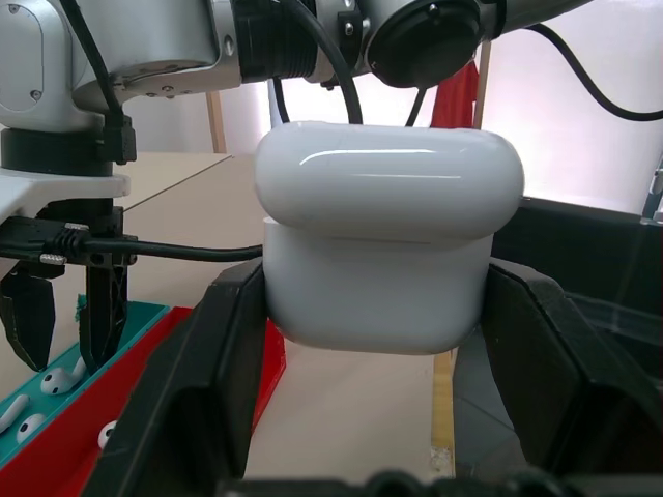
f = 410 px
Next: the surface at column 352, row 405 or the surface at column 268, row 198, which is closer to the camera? The surface at column 268, row 198
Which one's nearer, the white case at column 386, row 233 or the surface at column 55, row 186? The white case at column 386, row 233
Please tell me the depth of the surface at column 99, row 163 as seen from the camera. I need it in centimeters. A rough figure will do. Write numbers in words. Twenty-one centimetres
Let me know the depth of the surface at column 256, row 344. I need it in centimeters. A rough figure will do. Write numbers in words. Nine centimetres
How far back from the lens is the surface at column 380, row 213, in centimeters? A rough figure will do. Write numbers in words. Seven centimetres
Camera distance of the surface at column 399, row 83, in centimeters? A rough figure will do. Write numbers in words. Twenty-four centimetres
